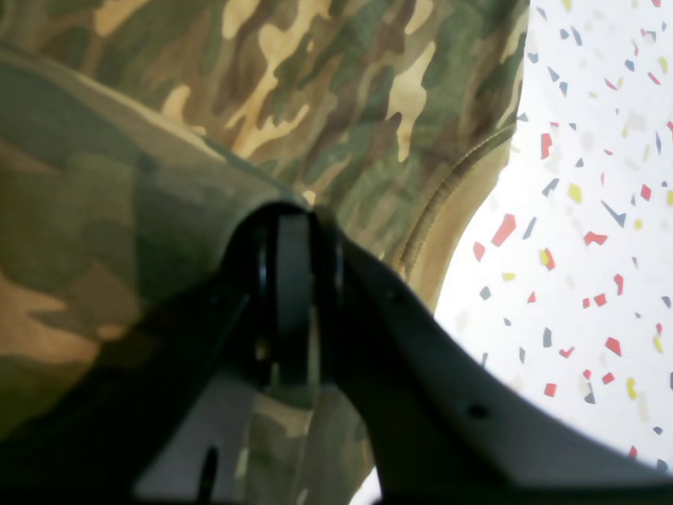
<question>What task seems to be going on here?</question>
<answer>Handling or folding a camouflage garment.</answer>
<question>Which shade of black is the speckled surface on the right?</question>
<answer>It's white, not black.</answer>
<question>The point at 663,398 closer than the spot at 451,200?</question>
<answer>No.</answer>
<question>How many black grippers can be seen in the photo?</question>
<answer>One.</answer>
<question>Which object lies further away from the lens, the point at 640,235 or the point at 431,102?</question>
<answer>The point at 640,235.</answer>
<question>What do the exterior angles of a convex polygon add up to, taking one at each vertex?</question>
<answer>They always add up to 360 degrees.</answer>
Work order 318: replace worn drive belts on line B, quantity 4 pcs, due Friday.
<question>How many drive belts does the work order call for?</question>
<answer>4 pcs</answer>
